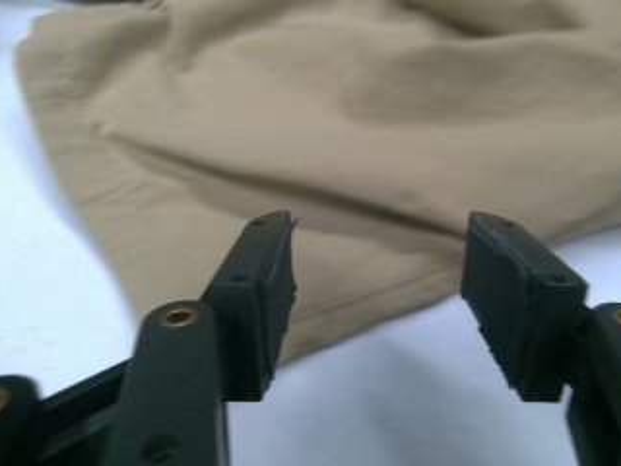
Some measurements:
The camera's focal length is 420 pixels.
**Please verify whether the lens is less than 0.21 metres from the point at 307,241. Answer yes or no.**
Yes.

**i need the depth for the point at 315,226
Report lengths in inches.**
6.0 inches.

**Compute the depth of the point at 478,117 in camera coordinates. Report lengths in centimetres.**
17.3 centimetres.

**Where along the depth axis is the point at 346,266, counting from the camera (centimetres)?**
13.6 centimetres.

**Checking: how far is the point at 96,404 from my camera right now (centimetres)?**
6.5 centimetres.

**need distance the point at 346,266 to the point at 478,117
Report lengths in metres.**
0.092 metres.

